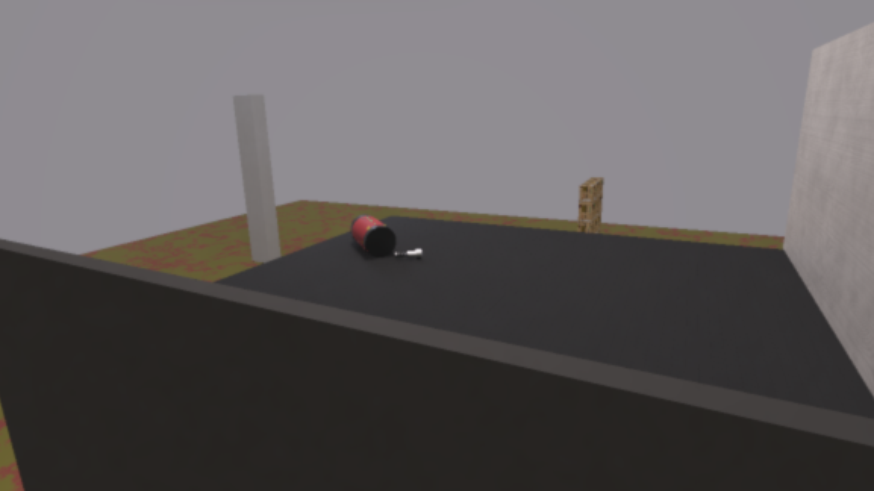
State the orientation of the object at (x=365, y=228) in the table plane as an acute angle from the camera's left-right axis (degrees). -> Approx. 67 degrees.
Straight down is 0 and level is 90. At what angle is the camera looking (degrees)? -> Approx. 74 degrees.
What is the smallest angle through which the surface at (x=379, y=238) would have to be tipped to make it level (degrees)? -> Approx. 90 degrees.
